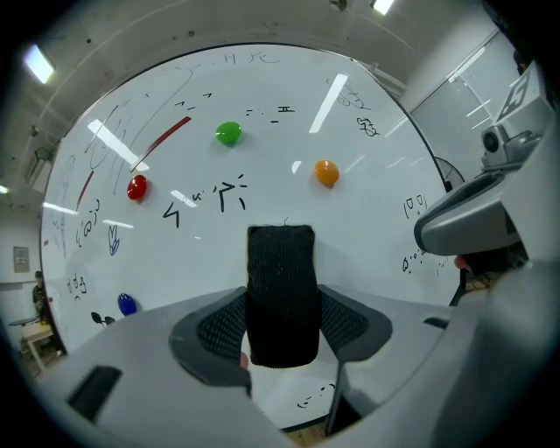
3D distance between pixel column 251, row 256 and the eraser near column 280, row 298: 34 mm
nearer item, the eraser near column 280, row 298 vs pixel column 368, row 216: the eraser near column 280, row 298
real distance pixel column 368, row 216 to pixel column 281, row 144: 136 mm
d(pixel column 160, row 227, pixel column 386, row 170): 306 mm
line length pixel column 314, row 289 to pixel column 233, row 194: 109 mm
lens-to-pixel column 160, row 227 distance: 108 mm
pixel column 314, row 289 vs pixel column 233, row 194 closest: pixel column 314, row 289
